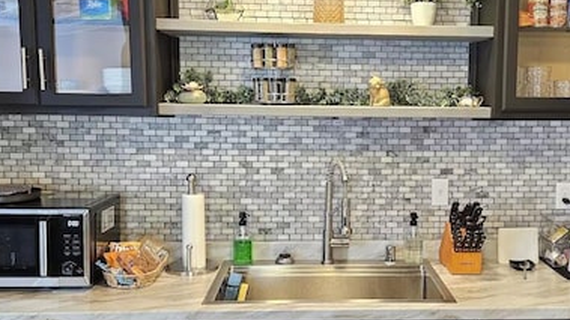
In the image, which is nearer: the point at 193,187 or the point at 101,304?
the point at 101,304

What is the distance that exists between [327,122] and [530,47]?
87 centimetres

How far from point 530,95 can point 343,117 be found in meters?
0.75

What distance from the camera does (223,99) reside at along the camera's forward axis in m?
2.49

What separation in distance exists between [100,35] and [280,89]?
0.68 metres

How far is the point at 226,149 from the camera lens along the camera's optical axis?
2593 mm

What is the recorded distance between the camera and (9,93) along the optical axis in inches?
91.4

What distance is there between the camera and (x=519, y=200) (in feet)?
8.36

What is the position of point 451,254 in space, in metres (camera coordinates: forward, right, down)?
(2.35, 0.66, 0.37)

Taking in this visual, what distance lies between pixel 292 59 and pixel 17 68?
100cm

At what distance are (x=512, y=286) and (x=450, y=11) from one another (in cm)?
114

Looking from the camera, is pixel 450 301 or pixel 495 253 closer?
pixel 450 301

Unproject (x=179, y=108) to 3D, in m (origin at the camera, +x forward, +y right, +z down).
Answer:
(2.29, -0.38, -0.19)

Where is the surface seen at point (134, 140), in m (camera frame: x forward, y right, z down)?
(2.60, -0.61, -0.08)

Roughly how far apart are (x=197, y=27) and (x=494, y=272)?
148 cm

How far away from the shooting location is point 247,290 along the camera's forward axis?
251cm

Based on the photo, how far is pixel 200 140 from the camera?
2.59 m

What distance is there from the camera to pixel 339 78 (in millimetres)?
2538

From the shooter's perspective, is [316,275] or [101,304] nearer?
[101,304]

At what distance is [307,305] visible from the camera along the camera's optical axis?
6.65 ft

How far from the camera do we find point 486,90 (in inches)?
90.6
